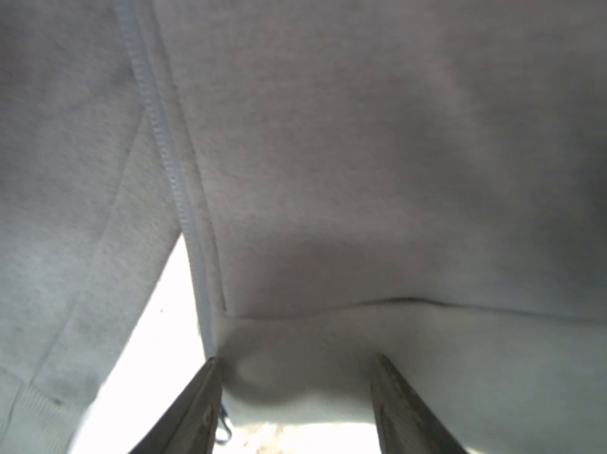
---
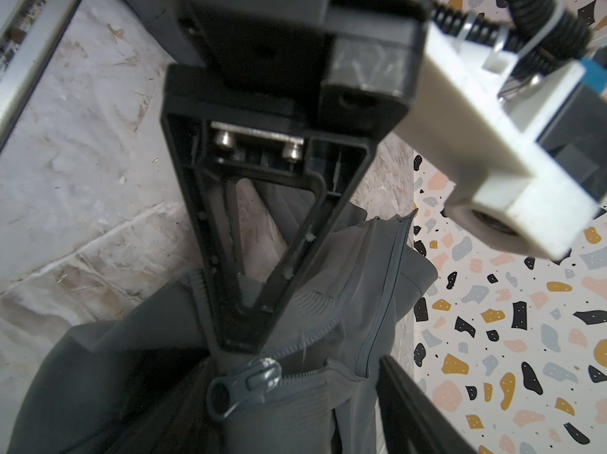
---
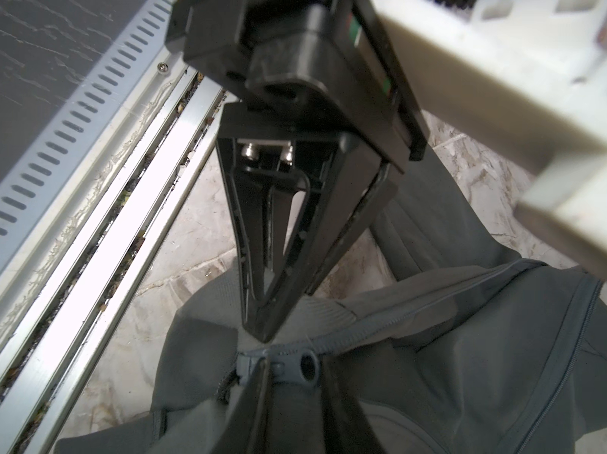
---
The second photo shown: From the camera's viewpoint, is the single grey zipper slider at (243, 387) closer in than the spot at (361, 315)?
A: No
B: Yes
B
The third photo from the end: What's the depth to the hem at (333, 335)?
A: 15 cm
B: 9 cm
B
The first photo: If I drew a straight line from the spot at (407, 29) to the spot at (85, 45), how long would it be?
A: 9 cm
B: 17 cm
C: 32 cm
A
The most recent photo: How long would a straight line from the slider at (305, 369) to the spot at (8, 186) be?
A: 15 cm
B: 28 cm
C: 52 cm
B
